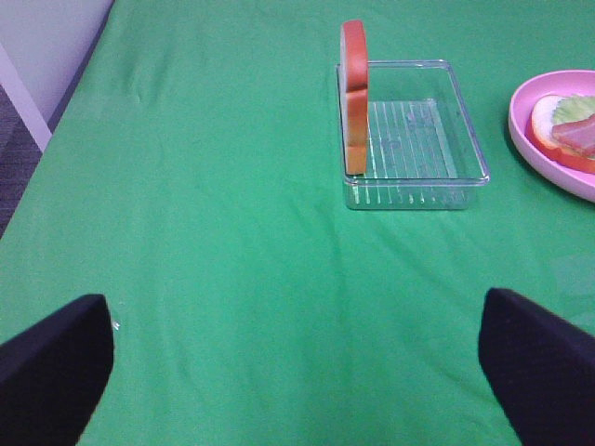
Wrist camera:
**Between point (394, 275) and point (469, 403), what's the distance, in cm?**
approximately 11.6 cm

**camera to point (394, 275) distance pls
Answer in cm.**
approximately 41.2 cm

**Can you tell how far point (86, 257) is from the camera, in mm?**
approximately 427 mm

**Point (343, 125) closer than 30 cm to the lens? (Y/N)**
N

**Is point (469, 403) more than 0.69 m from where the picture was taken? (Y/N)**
N

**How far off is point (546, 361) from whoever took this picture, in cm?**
approximately 9.4 cm

